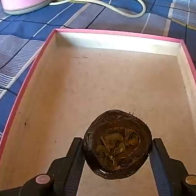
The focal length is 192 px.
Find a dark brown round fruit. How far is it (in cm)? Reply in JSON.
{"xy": [118, 156], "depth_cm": 10.3}
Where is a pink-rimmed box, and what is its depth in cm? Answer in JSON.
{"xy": [118, 37], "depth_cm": 26.0}
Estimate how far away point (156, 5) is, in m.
0.385
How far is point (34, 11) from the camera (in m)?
0.362
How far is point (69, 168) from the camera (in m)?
0.085
